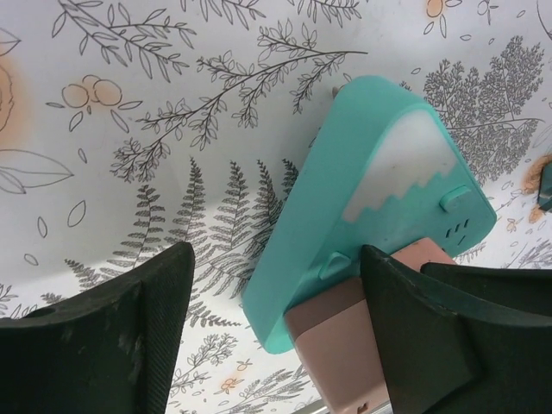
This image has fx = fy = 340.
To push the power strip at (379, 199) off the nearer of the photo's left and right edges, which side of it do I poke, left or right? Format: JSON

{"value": "left"}

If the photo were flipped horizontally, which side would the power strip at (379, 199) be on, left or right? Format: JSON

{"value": "left"}

